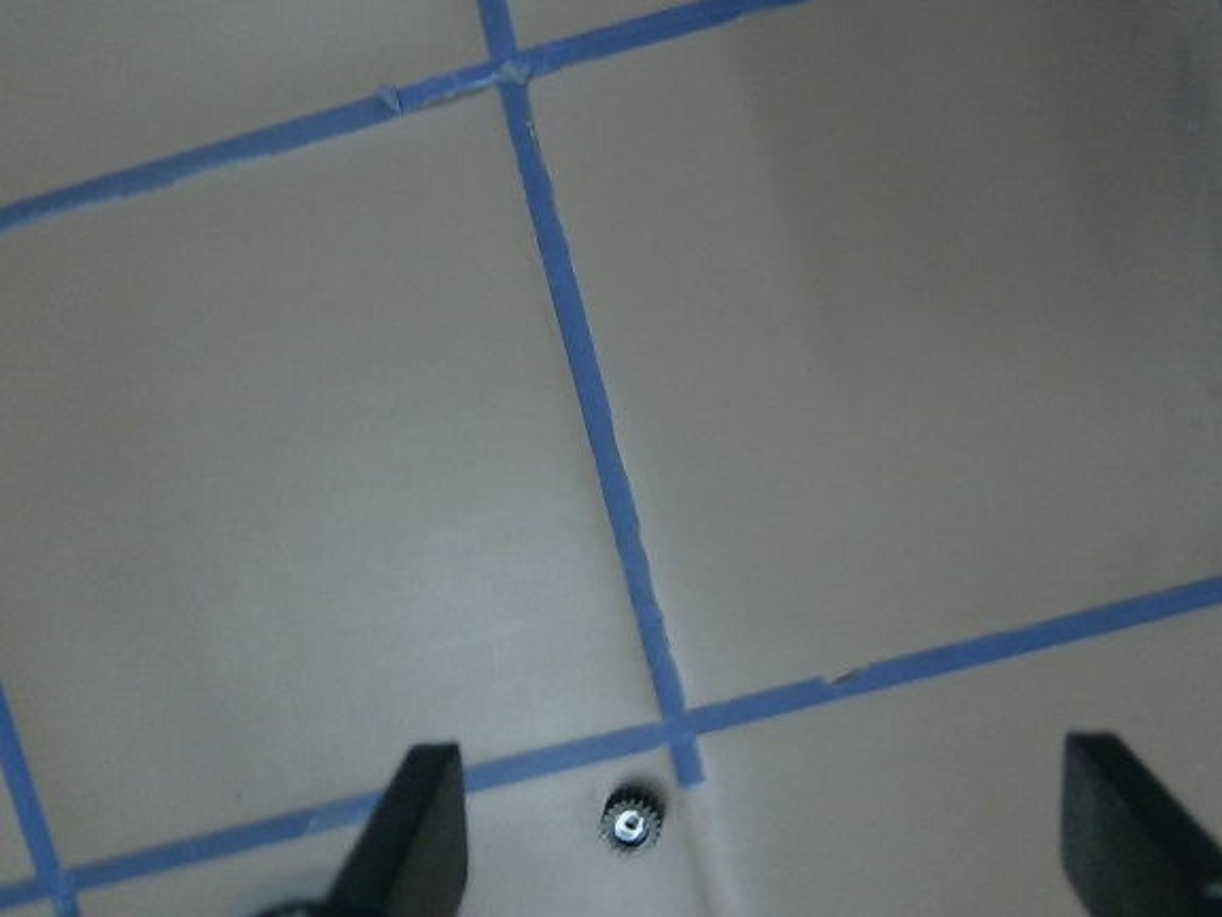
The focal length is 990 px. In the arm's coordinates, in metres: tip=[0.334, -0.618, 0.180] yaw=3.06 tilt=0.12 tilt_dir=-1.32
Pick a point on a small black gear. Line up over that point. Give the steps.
Small black gear: at (633, 811)
Where the gripper would land: (743, 574)
Gap right in the picture: about -0.041 m
Gap up in the picture: about -0.088 m
Picture right, in the arm's axes = (cos(yaw), sin(yaw)) = (cos(3.06), sin(3.06)) = (-0.997, 0.082)
Picture up, in the arm's axes = (-sin(yaw), cos(yaw)) = (-0.082, -0.997)
Move = gap right * picture right + gap up * picture up = -0.041 * (-0.997, 0.082) + (-0.088) * (-0.082, -0.997) = (0.048, 0.084) m
New position = tip + move = (0.334, -0.618) + (0.048, 0.084) = (0.382, -0.534) m
Length of the move = sqrt(0.048^2 + 0.084^2) = 0.097 m
Lined up already (within 0.02 m)? 0.097 >= 0.02, so no
